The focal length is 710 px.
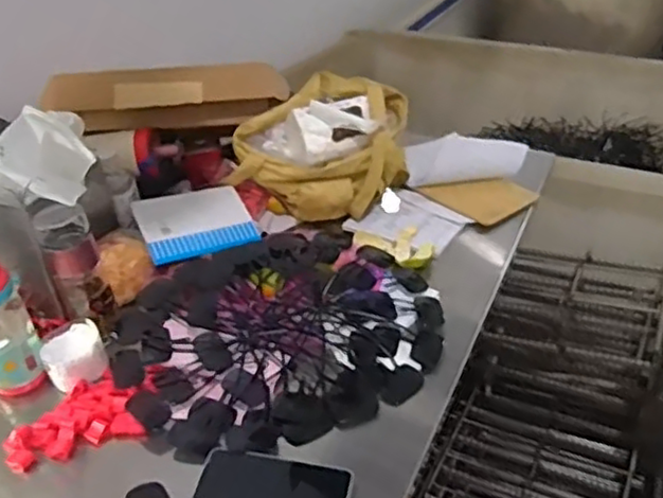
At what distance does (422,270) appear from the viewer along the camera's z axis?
40.67 inches

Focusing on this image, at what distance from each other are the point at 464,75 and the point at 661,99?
556mm

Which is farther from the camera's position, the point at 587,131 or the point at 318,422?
the point at 587,131

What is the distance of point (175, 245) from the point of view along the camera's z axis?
1029 millimetres

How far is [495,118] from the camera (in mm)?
2081

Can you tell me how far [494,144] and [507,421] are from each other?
20.50 inches

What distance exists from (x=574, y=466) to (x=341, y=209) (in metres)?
0.629

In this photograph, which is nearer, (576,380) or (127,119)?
(127,119)

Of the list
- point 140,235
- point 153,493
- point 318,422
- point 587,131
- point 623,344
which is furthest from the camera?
point 587,131

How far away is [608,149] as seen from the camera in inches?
68.27

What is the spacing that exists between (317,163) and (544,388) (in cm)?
61.7

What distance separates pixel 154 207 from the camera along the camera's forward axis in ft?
3.576

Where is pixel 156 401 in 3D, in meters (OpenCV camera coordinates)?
(-0.215, 0.186, 0.868)

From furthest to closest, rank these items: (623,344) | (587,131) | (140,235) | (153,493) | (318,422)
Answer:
(587,131), (623,344), (140,235), (318,422), (153,493)

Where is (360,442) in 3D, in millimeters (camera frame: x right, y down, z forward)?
(33, 221, 809)

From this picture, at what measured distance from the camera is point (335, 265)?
101.2 cm

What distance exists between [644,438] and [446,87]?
126.2 centimetres

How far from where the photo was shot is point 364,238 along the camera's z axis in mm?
1086

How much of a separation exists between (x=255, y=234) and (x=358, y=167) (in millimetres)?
190

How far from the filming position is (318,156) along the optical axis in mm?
1098

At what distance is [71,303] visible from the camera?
95.2 centimetres

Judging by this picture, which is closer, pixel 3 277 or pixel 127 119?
pixel 3 277

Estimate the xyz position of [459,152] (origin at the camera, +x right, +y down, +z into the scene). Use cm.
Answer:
(21.8, -16.5, 120.7)
